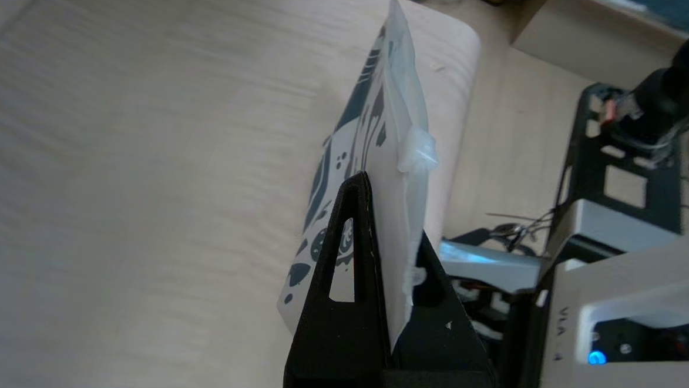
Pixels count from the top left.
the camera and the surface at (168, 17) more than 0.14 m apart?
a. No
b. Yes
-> b.
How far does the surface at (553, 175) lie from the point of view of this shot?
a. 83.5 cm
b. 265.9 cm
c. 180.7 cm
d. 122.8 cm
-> d.
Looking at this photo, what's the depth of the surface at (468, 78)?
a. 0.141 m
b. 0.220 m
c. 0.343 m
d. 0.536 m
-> c.
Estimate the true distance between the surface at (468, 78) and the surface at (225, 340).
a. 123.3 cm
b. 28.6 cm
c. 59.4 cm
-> b.
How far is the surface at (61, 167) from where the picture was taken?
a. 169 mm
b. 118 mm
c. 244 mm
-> c.
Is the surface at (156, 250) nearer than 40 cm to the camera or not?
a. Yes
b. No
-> a.
